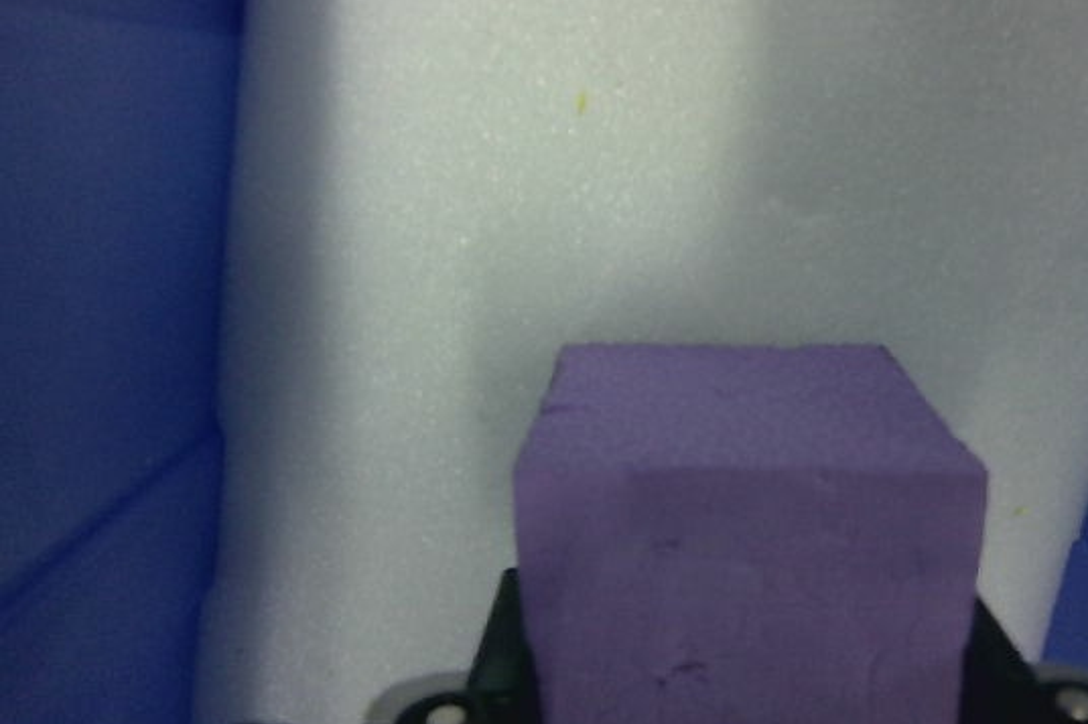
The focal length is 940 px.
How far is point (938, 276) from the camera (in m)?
0.18
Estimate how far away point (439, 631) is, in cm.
18.8
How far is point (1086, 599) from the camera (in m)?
0.18
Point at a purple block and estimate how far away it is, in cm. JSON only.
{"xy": [752, 520], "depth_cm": 11.9}
